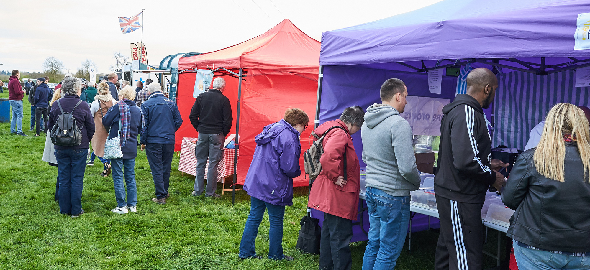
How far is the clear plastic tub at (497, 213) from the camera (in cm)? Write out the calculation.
Opposite edges: (485, 216), (510, 224)
Physical span ≈ 17.2 cm
Apparent span = √((510 − 485)² + (224 − 216)²) = 26 px
Focal length ≈ 390 px
Depth = focal length × physical span ÷ apparent span = 390 × 17.2 ÷ 26 = 258.0 cm
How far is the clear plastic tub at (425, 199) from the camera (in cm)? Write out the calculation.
Opposite edges: (410, 196), (435, 202)
Physical span ≈ 20.5 cm
Apparent span = √((435 − 410)² + (202 − 196)²) = 26 px
Depth = focal length × physical span ÷ apparent span = 390 × 20.5 ÷ 26 = 307.5 cm
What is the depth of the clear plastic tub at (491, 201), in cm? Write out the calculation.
Opposite edges: (481, 218), (503, 204)
Physical span ≈ 19.0 cm
Apparent span = √((503 − 481)² + (218 − 204)²) = 26 px
Depth = focal length × physical span ÷ apparent span = 390 × 19.0 ÷ 26 = 285.0 cm
